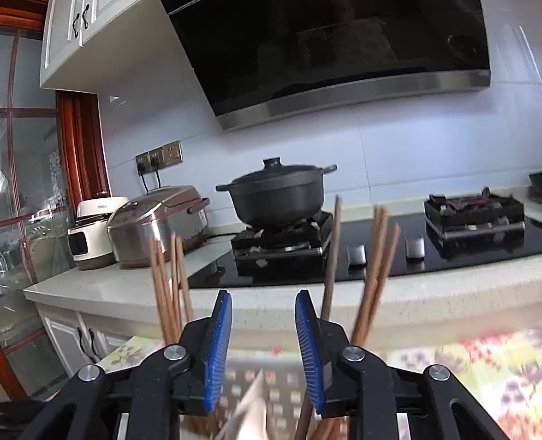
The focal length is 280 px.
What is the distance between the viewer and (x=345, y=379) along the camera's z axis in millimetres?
74

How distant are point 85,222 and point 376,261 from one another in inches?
40.54

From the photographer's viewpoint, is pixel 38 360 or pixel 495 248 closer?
pixel 495 248

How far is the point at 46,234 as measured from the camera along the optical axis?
3.703 ft

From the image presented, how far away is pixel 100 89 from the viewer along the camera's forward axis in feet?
3.81

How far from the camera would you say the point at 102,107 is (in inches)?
47.11

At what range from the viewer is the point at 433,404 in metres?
0.06

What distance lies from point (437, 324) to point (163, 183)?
3.637ft

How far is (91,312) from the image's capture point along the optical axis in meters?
0.57

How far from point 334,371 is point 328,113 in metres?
0.91

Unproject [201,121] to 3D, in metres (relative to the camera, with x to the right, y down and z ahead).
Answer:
(-0.266, -0.380, 1.034)

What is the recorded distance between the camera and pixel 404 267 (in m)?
0.42

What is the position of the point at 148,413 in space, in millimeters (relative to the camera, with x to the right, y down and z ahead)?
(-30, 48, 55)

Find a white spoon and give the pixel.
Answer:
(255, 437)

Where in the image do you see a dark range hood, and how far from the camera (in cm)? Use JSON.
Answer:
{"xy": [329, 17], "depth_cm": 61.6}

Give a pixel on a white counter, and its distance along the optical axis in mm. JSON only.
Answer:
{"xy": [444, 284], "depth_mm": 333}

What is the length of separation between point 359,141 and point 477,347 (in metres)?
0.72

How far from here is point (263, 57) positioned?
2.392 feet

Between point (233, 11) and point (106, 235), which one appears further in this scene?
point (106, 235)

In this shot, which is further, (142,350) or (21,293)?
(21,293)

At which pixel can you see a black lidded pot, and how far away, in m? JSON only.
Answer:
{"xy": [278, 197], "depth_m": 0.607}
